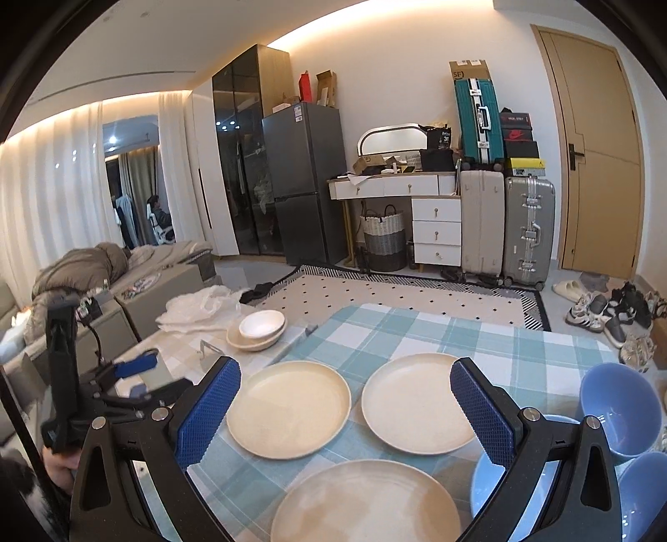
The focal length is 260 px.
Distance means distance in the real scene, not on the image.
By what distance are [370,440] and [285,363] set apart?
0.725 feet

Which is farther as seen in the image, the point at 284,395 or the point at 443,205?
the point at 443,205

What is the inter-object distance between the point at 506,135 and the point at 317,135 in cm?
158.8

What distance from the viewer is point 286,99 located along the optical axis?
2.022 metres

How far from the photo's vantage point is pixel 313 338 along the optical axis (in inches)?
23.07

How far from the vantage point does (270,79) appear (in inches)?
76.67

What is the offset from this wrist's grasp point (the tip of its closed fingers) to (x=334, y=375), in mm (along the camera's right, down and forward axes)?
(-19, 120, 307)

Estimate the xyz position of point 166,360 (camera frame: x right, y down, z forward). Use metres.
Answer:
(-0.618, 0.254, 0.698)

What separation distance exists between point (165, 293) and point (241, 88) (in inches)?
99.12

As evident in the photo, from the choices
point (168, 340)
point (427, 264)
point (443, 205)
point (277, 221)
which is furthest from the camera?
point (277, 221)

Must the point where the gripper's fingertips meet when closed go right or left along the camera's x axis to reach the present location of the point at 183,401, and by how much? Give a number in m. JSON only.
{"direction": "left", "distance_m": 0.057}

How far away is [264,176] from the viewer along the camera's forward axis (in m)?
2.463

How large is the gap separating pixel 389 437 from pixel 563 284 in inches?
78.78

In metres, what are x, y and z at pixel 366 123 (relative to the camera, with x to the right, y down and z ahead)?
(0.205, -1.580, 2.100)

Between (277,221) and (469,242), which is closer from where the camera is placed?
(469,242)

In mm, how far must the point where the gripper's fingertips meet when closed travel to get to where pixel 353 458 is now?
279

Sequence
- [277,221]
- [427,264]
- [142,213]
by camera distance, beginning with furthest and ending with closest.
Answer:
[142,213], [277,221], [427,264]

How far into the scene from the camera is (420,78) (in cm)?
161.9

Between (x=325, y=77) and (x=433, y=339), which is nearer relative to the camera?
(x=433, y=339)

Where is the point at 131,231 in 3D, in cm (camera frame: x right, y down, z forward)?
(-384.6, -100.5, 333.3)

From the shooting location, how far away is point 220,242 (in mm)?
3262

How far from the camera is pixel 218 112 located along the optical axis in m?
2.358

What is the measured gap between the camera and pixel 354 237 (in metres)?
2.452

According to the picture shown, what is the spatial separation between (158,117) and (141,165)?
1470mm

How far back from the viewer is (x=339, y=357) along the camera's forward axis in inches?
20.40

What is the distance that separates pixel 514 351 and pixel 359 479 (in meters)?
0.395

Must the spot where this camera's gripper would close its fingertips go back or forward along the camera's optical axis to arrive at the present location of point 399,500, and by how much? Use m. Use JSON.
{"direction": "forward", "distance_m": 0.108}
